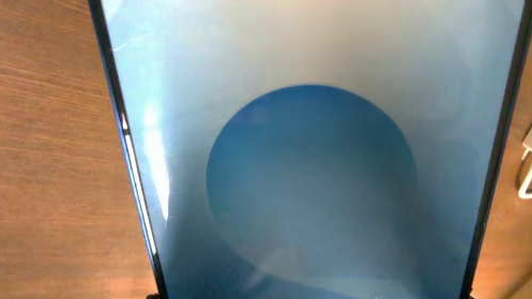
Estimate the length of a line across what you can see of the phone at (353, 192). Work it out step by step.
True size ~ 7.9 cm
Edges: (134, 192), (492, 192)
Size in pixels = 492 - 134 = 358 px
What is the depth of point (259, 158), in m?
0.072
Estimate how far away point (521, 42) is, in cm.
6.4
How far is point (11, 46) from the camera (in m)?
0.178
